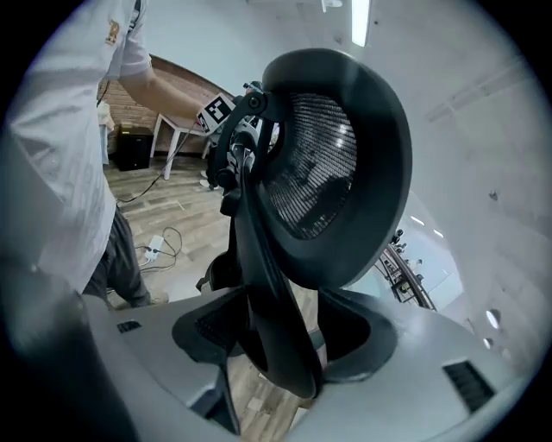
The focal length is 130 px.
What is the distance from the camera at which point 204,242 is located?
1463mm

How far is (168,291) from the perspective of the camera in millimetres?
885

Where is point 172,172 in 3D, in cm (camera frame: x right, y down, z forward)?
(-190.8, -87.2, 190.8)

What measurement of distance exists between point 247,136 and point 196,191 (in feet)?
6.869

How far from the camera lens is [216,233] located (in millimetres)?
1657

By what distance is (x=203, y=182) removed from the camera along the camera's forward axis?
2.191 meters

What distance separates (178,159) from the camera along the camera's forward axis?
2.263 meters

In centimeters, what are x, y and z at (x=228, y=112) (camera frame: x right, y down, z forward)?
(-12.1, -26.6, 25.7)

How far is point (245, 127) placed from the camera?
323mm

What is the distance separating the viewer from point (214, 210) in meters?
1.938

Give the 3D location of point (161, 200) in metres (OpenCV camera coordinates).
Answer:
(-1.592, -0.269, 1.440)

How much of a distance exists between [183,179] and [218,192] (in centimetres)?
68.5

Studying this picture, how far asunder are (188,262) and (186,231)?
41.9 centimetres

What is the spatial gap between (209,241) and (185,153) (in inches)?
89.78

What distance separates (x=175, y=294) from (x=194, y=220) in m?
0.973

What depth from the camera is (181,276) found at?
104.5 centimetres

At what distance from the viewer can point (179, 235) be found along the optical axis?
1.320m
